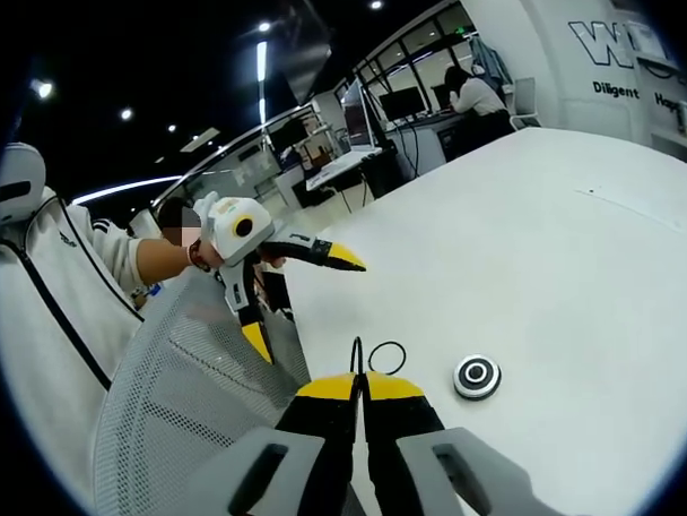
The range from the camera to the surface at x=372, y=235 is 49.9 cm.
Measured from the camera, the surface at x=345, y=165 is 73.6 cm away.
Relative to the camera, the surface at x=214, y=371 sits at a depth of 20.5 cm.
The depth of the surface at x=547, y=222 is 27.8 cm.
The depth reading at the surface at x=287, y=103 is 435.5 cm.
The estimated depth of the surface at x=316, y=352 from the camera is 30.0 cm.
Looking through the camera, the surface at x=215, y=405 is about 17.4 cm away.
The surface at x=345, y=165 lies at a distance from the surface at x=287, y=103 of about 490.9 cm.
